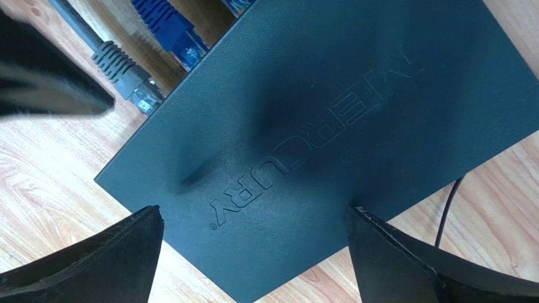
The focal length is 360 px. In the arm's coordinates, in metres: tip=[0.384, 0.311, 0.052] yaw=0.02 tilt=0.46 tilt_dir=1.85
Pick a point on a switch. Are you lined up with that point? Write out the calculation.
Switch: at (324, 123)
Where the gripper would land: (257, 204)
Error right in the image ≈ 0.026 m
Error up in the image ≈ 0.038 m
Image right, in the arm's axes = (cos(yaw), sin(yaw)) = (cos(0.02), sin(0.02)) = (1.000, 0.020)
Image up, in the arm's axes = (-sin(yaw), cos(yaw)) = (-0.020, 1.000)
Move = error right × image right + error up × image up = 0.026 × (1.000, 0.020) + 0.038 × (-0.020, 1.000) = (0.025, 0.039) m
New position = tip + move = (0.384, 0.311) + (0.025, 0.039) = (0.409, 0.350) m
Distance to move = √(0.025² + 0.039²) = 0.046 m
Lined up (within 0.02 m)? 0.046 ≥ 0.02, so no
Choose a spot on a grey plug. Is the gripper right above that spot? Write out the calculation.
Grey plug: at (125, 72)
Where the gripper would land: (257, 204)
Error right in the image ≈ -0.056 m
Error up in the image ≈ 0.055 m
Image right, in the arm's axes = (cos(yaw), sin(yaw)) = (cos(0.02), sin(0.02)) = (1.000, 0.020)
Image up, in the arm's axes = (-sin(yaw), cos(yaw)) = (-0.020, 1.000)
Move = error right × image right + error up × image up = -0.056 × (1.000, 0.020) + 0.055 × (-0.020, 1.000) = (-0.057, 0.054) m
New position = tip + move = (0.384, 0.311) + (-0.057, 0.054) = (0.327, 0.365) m
Distance to move = √((-0.057)² + 0.054²) = 0.079 m
Lined up (within 0.02 m)? 0.079 ≥ 0.02, so no
